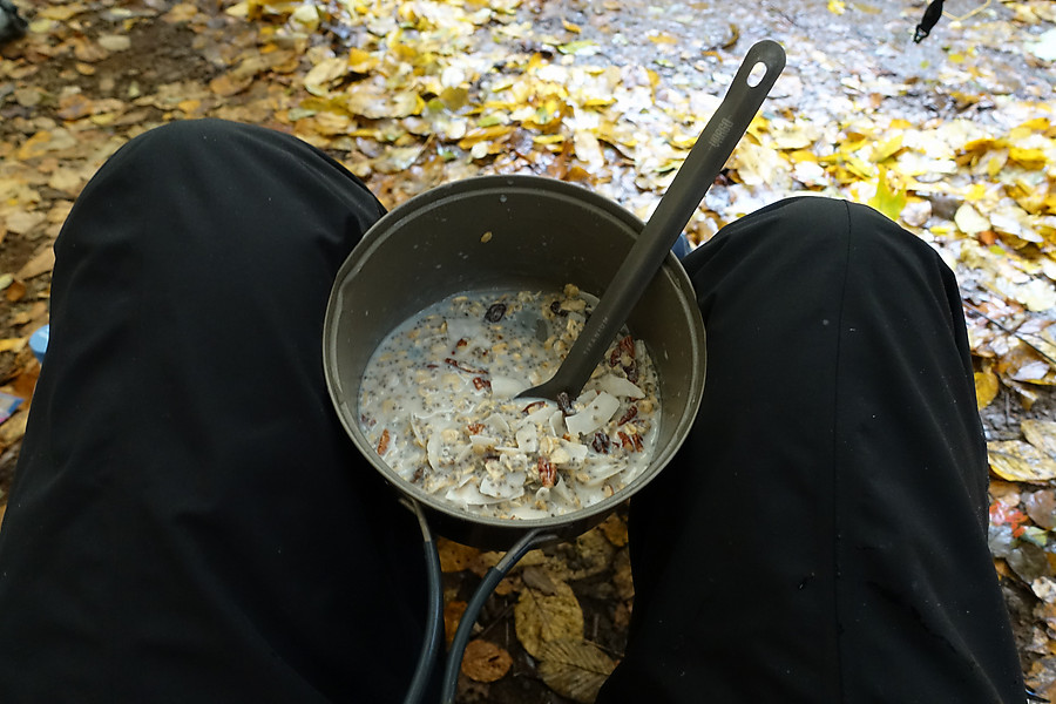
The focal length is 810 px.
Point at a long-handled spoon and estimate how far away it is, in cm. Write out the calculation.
Pixel: (665, 220)
Edge pixels: (553, 399), (774, 44)
Apparent size = sqrt((774 - 553)^2 + (399 - 44)^2) = 418 px
Actual size: about 13.5 cm
Distance from the camera = focal length * actual size / apparent size = 810 * 13.5 / 418 = 26.2 cm
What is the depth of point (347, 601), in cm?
25.8
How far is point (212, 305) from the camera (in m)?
0.25
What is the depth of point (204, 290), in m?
0.25
